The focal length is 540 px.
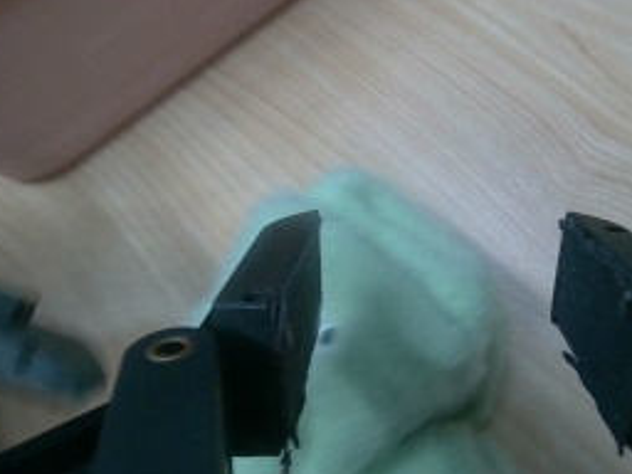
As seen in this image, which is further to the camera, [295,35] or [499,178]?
[295,35]

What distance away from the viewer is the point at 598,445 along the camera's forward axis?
0.414 feet

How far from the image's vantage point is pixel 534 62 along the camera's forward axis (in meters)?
0.189

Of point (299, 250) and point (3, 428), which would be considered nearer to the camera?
point (299, 250)

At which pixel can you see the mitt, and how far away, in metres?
[396,344], 0.131 metres

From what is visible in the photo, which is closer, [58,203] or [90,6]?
[90,6]

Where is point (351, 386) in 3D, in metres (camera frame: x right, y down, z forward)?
(0.009, 0.035, 0.125)

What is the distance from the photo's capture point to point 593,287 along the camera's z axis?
3.28 inches

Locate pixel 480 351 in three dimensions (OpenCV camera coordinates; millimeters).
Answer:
(45, 31, 141)

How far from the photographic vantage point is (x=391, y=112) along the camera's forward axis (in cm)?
19.9

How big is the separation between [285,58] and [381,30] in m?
0.043

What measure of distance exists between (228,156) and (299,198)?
41mm

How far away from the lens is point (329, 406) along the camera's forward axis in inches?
4.94

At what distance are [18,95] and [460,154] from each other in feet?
0.519

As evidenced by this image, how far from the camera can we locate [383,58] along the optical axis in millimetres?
214

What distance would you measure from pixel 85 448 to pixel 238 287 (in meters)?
0.026

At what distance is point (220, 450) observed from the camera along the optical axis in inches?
2.15

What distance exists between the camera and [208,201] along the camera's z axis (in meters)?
0.206
